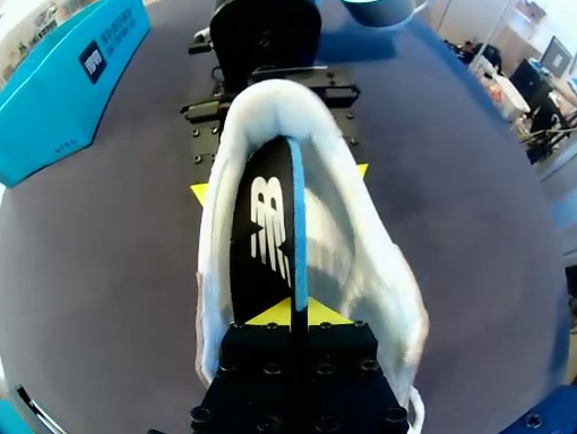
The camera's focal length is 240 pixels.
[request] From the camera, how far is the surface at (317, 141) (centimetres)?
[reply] 11 centimetres, roughly.
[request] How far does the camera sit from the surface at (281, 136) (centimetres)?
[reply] Maybe 11 centimetres.
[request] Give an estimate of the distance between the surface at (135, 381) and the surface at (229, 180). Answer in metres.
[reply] Around 0.20 metres.
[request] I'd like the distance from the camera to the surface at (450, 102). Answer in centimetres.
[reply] About 26 centimetres.
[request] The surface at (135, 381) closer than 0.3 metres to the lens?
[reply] yep
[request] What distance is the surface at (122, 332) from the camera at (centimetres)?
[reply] Roughly 16 centimetres from the viewpoint.
